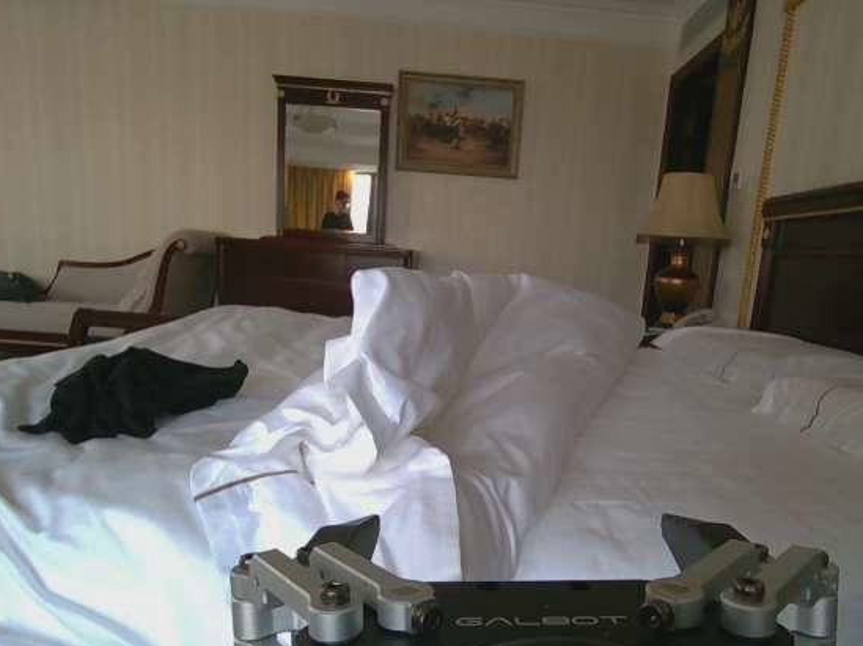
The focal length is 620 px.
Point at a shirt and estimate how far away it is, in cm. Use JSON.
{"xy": [132, 392], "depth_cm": 86.0}
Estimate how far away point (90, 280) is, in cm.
398.4
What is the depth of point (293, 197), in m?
4.00
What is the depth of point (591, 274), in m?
4.23
